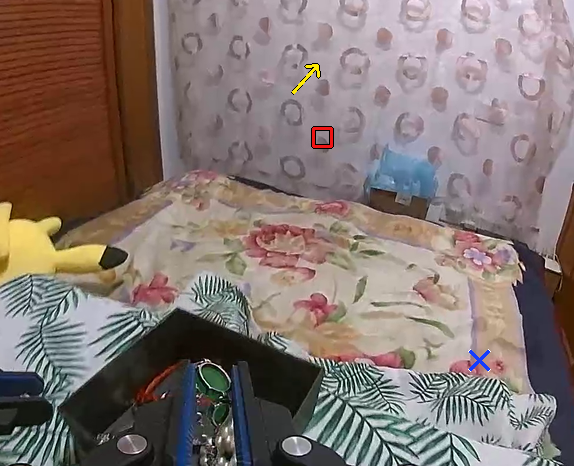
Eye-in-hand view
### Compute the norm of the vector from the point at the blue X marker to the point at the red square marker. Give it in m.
approx 1.52 m

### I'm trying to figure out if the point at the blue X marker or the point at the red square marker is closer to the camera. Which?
the point at the blue X marker

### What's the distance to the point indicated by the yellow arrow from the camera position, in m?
1.84 m or so.

